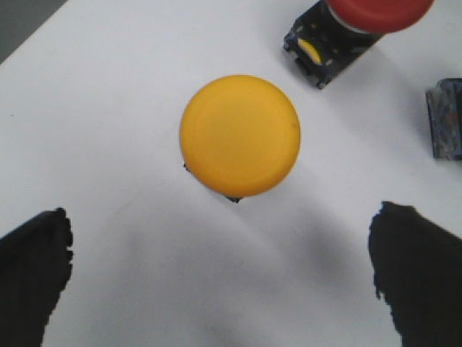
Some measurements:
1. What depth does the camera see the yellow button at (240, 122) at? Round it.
13 centimetres
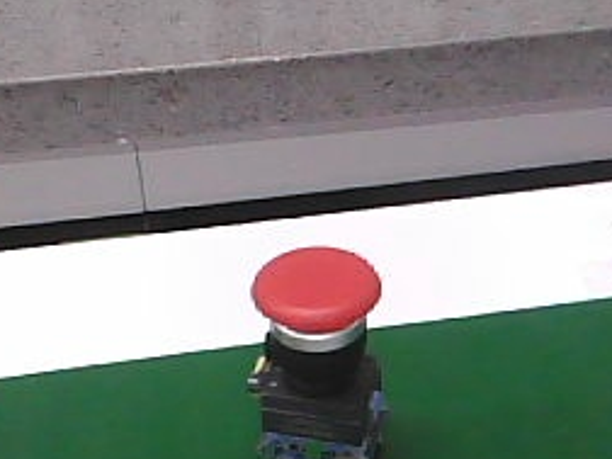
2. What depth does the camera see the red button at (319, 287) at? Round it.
35 centimetres
